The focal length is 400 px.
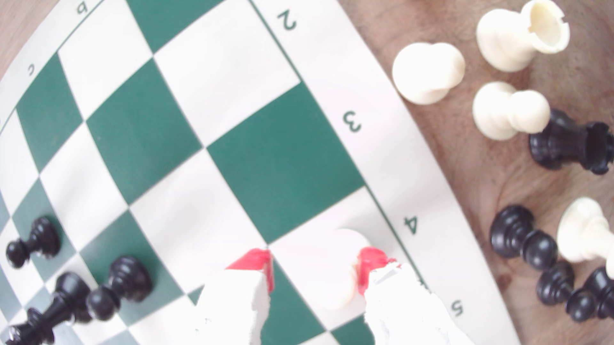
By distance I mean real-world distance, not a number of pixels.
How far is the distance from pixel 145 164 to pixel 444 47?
10.0 centimetres

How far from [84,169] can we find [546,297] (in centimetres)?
18.3

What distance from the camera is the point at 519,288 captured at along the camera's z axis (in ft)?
0.415

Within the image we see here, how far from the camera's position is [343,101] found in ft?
0.384

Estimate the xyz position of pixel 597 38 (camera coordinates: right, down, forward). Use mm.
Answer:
(112, -58, 109)

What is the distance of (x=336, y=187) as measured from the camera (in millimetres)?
121

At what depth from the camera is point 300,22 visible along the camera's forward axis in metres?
0.113

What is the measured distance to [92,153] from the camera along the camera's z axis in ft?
0.402

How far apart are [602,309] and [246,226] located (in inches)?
5.79

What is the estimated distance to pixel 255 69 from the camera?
0.116 metres

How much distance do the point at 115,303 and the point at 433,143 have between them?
0.116 meters

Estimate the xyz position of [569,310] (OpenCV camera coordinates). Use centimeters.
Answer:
(8.7, 4.6, 10.4)

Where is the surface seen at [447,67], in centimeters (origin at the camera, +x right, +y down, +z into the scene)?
(3.0, -2.8, 8.8)

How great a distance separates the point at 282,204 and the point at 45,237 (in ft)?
0.342

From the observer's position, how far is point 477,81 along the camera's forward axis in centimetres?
11.6

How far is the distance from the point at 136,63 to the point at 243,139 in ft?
0.159

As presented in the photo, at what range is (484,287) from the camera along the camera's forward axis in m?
0.125

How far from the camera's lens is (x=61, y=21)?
4.49 inches
